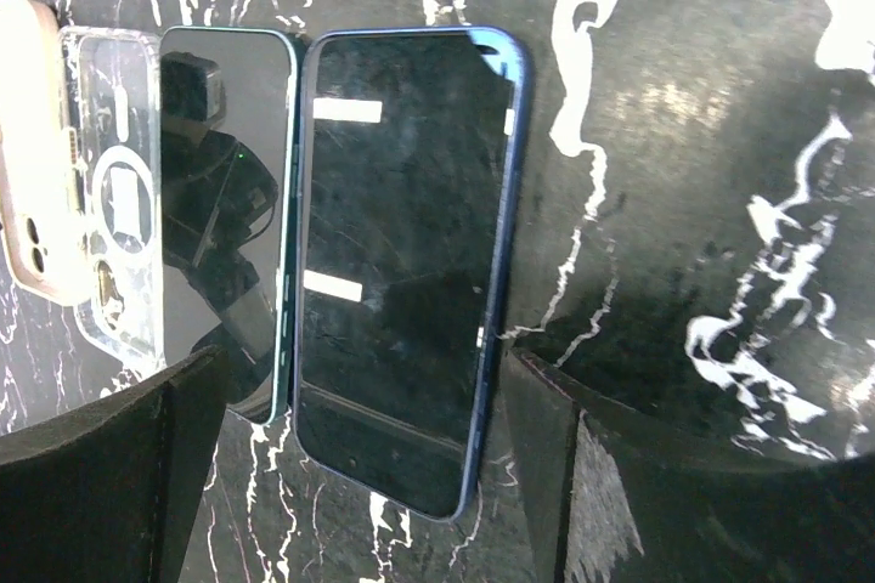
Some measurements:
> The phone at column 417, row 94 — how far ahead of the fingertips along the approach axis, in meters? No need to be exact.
Roughly 0.05 m
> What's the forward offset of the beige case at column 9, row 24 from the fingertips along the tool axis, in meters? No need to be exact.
Roughly 0.20 m
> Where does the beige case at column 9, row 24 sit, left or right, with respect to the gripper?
Left
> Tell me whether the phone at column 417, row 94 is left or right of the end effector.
Right
